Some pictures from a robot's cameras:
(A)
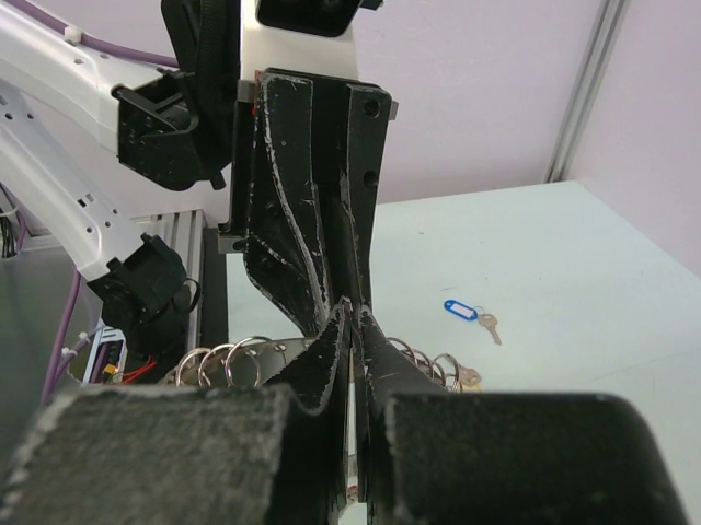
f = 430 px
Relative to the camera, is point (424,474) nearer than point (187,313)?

yes

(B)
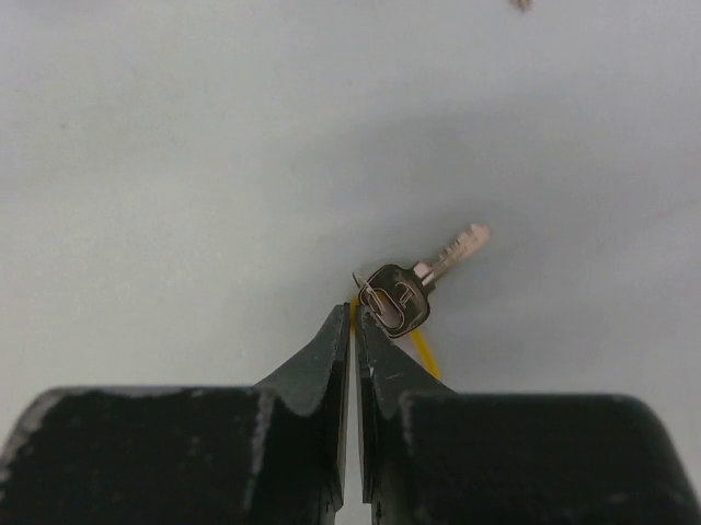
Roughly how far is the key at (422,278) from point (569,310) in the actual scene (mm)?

61 mm

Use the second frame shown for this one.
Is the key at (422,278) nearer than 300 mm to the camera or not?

yes

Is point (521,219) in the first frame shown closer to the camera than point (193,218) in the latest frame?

no

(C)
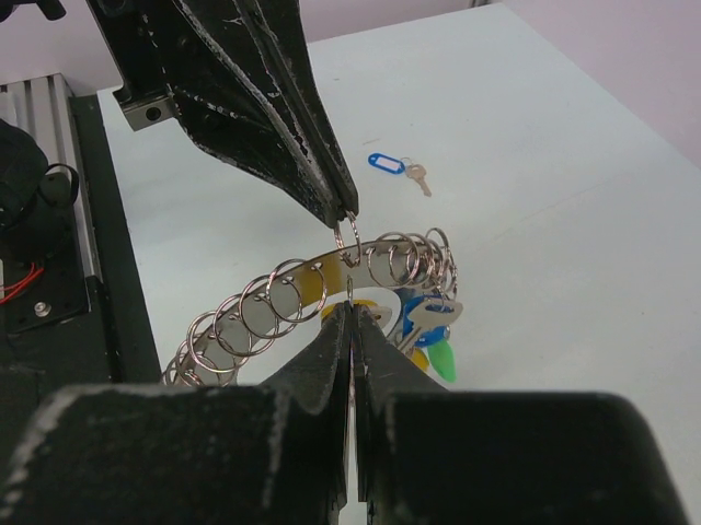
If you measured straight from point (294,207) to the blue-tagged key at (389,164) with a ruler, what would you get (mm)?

135 mm

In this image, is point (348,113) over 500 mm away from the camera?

yes

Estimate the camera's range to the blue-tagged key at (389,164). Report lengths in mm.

541 mm

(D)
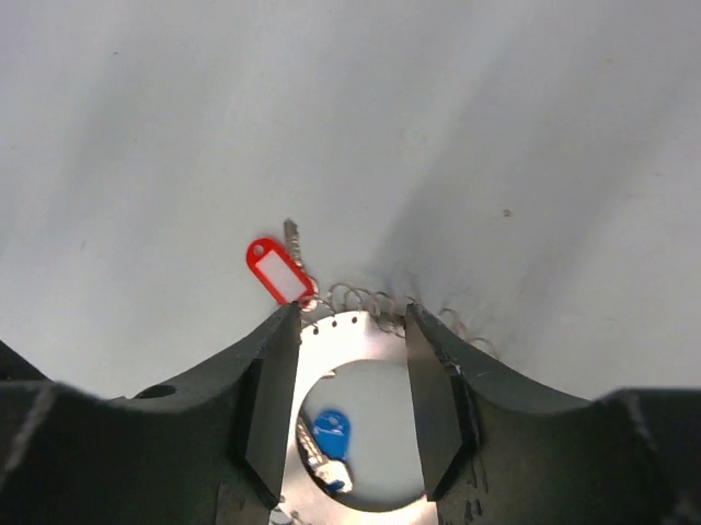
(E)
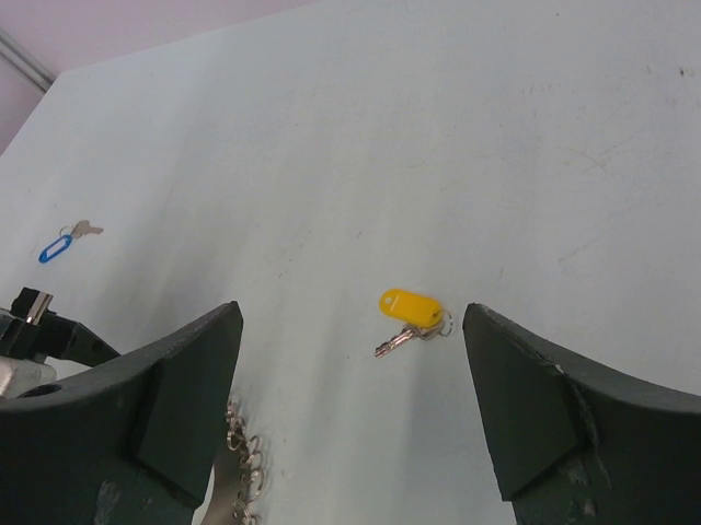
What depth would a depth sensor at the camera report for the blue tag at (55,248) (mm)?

509 mm

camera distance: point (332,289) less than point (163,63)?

yes

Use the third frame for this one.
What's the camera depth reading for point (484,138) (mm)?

578 mm

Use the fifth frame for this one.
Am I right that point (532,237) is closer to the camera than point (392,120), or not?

yes

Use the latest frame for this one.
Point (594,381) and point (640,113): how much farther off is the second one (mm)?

239 mm

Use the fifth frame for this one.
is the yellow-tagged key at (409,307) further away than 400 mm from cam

no

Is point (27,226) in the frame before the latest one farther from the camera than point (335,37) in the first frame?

yes

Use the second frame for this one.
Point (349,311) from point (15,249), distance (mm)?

115 mm

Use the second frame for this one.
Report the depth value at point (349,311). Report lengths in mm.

138 mm

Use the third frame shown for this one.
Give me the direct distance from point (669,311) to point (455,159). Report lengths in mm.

296 mm

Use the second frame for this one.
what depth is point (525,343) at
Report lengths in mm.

164 mm

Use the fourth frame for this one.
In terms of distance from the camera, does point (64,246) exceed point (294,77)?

yes

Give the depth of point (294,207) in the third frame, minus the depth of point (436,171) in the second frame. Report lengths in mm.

347 mm

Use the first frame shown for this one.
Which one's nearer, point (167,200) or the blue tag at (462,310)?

the blue tag at (462,310)

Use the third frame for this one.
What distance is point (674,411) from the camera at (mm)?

393 mm

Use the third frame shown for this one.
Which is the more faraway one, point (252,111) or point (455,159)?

point (455,159)

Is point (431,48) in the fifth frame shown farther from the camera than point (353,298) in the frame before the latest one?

yes

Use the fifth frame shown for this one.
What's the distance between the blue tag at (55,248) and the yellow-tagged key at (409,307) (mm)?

450 mm

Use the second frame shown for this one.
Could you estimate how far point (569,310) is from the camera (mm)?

164 mm

